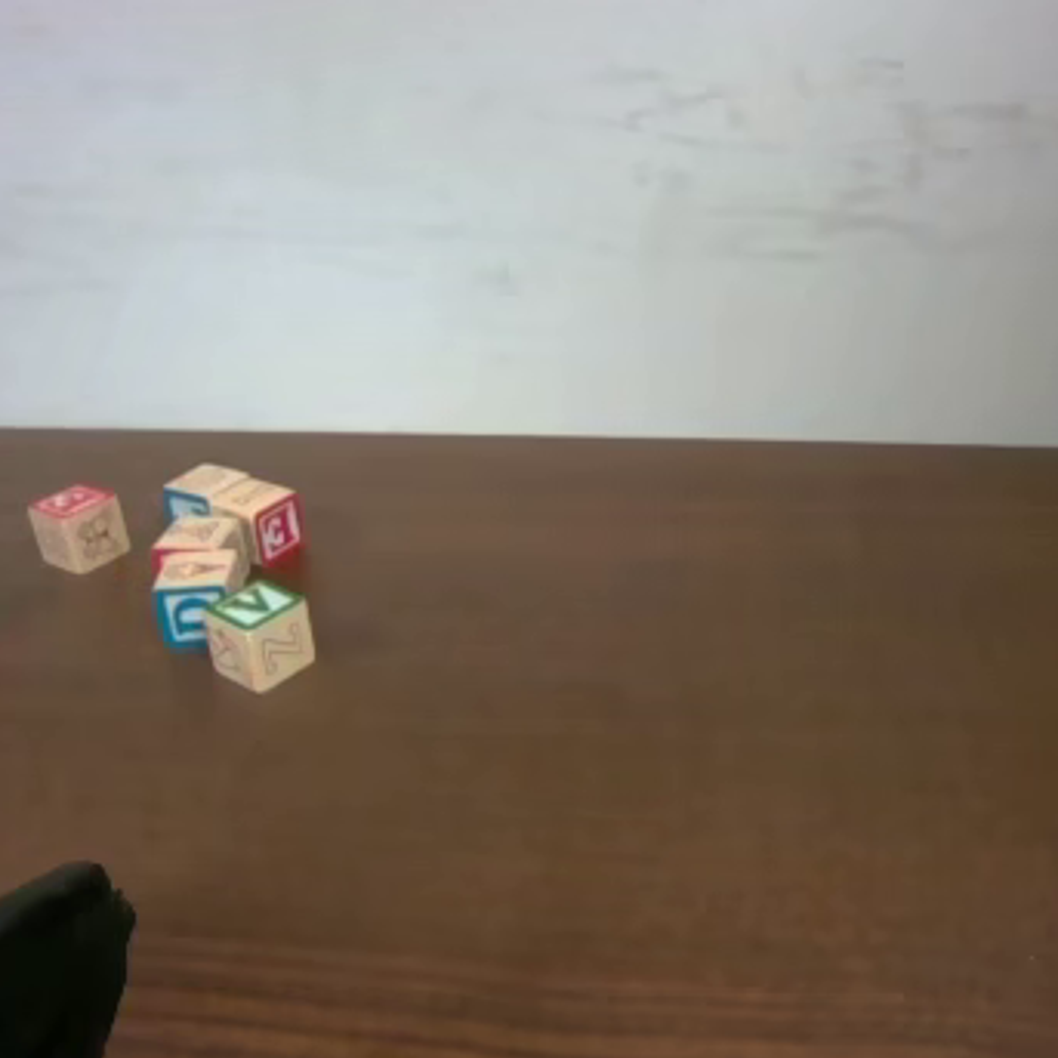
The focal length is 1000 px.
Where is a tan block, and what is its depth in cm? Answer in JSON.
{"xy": [75, 519], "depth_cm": 47.8}
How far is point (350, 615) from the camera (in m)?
0.457
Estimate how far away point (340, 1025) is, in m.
0.275
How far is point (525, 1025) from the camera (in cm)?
27.6
